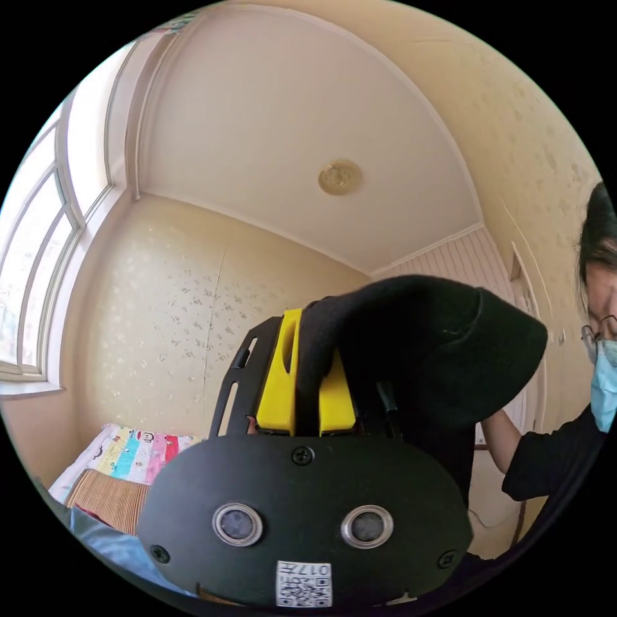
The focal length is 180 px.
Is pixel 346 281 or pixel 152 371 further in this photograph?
pixel 346 281

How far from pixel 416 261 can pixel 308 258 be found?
2.054 meters

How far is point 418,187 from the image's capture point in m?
1.876

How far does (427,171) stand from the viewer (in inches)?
63.81

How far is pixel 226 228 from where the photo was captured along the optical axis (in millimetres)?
2123

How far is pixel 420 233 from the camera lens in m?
2.632

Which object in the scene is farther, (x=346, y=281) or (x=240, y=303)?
(x=346, y=281)

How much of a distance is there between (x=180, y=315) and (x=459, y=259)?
13.104ft

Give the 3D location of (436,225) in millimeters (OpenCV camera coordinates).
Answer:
(2129, -1533, 2408)

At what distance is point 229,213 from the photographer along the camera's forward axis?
7.188ft

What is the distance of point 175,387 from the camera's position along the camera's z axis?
1371mm

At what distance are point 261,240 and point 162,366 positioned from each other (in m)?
2.020

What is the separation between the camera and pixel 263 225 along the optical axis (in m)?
2.512

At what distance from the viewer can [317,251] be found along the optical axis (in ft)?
10.045

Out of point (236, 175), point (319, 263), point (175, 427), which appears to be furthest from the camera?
point (319, 263)

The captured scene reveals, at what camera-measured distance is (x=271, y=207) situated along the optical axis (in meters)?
2.248

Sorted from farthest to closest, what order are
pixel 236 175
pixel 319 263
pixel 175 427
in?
pixel 319 263 → pixel 236 175 → pixel 175 427

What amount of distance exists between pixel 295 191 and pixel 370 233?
1406mm

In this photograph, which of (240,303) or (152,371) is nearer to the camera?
(152,371)

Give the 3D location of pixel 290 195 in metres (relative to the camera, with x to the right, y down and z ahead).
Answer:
(-0.277, -1.609, 2.112)

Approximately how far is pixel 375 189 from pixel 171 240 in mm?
2668

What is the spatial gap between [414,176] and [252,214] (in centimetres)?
233.0

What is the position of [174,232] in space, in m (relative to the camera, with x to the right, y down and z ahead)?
(-1.637, -0.999, 1.667)
